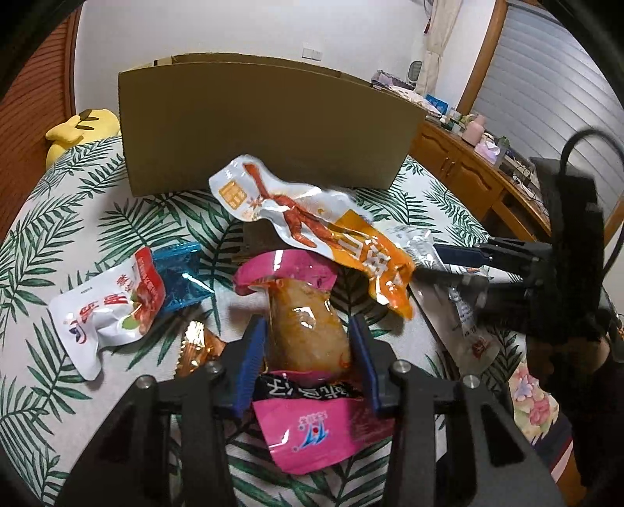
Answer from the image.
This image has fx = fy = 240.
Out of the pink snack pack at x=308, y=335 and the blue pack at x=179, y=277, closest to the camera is the pink snack pack.
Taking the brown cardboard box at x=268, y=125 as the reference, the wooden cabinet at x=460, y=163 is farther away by 0.99 meters.
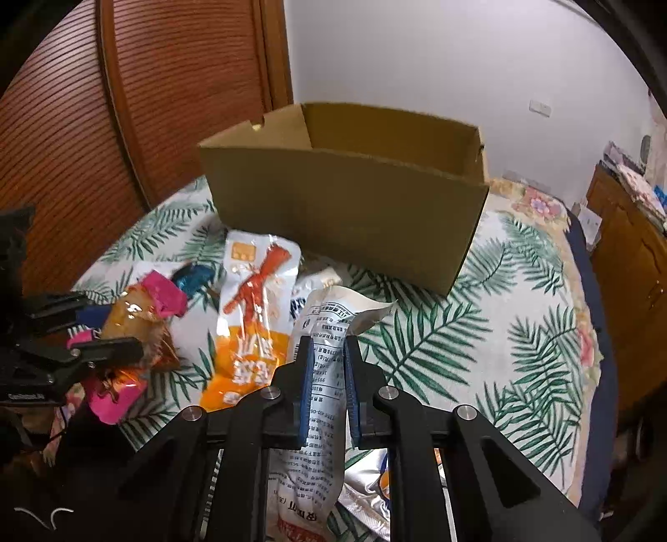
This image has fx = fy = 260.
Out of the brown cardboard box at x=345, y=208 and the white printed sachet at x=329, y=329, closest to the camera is the white printed sachet.
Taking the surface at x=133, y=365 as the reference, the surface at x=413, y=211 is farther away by 0.06 meters.
